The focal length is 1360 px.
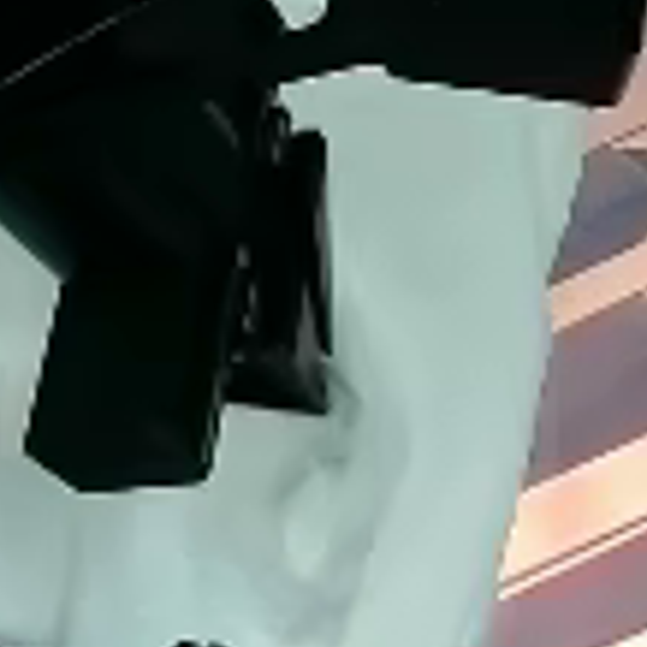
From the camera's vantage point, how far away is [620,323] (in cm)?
49.3

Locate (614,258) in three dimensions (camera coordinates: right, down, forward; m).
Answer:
(0.103, -0.022, 0.510)

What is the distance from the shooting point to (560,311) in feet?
1.64

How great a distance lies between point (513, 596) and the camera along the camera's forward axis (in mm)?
441

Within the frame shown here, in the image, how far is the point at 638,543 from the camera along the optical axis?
44.2 cm

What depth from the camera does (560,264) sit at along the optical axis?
0.51 meters

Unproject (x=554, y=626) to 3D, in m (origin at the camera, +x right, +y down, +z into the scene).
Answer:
(0.073, 0.095, 0.428)

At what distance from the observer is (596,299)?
50.1cm

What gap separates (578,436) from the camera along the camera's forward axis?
469 millimetres

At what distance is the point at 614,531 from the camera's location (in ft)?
1.46

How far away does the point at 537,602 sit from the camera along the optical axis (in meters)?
0.44
